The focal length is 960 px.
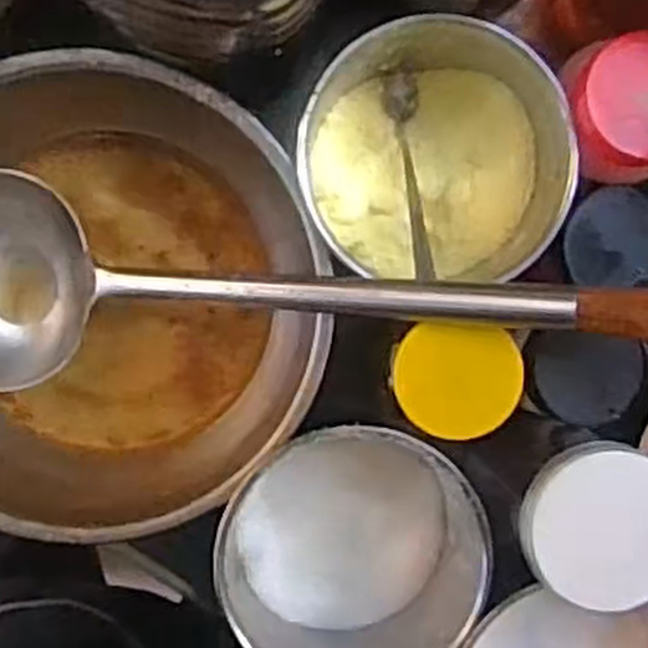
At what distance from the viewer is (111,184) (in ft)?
2.022

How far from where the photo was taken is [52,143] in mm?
600

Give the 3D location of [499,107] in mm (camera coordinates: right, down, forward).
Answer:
(109, -134, 595)

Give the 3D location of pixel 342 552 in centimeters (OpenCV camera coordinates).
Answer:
(1.2, 15.0, 62.9)

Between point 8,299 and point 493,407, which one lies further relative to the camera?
point 8,299

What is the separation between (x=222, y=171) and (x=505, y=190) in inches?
7.11

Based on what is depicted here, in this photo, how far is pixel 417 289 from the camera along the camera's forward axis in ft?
1.702

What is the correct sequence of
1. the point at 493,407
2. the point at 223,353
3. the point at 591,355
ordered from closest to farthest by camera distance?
the point at 493,407, the point at 591,355, the point at 223,353

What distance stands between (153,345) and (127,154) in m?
0.126

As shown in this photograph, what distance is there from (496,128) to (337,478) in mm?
245

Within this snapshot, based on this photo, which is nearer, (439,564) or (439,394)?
(439,394)

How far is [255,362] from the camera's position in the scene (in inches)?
24.88

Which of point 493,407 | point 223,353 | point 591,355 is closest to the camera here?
point 493,407

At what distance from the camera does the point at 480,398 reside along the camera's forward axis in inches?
20.72

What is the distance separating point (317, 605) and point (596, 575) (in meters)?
0.205

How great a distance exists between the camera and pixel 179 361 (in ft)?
2.111

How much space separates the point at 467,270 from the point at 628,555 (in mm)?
203

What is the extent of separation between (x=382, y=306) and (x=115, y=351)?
0.214 meters

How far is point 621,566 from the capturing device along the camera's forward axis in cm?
48.9

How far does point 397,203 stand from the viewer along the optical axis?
611mm

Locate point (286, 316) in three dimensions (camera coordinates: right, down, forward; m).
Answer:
(-0.024, -0.005, 0.624)

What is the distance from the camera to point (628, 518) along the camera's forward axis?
19.29 inches
